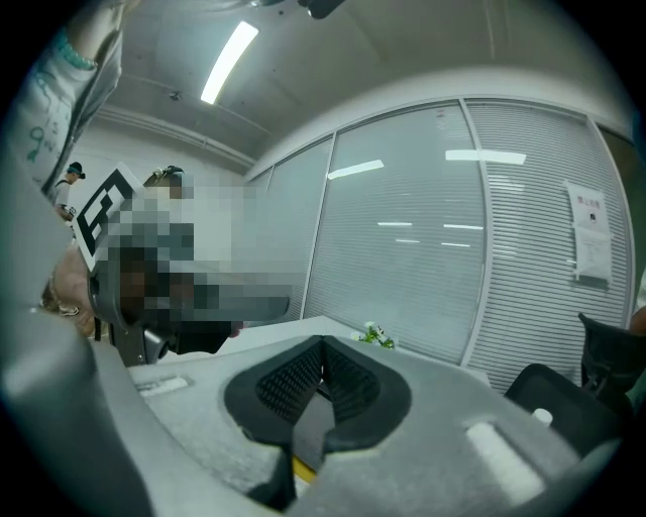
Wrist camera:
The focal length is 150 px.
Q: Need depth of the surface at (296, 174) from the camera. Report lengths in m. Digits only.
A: 1.62
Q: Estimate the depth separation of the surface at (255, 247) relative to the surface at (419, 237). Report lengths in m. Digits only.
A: 1.23
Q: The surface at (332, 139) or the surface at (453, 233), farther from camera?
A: surface at (332, 139)
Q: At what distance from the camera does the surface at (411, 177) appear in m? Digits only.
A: 0.81
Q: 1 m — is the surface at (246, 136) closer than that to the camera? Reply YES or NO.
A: NO
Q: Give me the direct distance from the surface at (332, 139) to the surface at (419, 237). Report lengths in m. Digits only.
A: 1.28
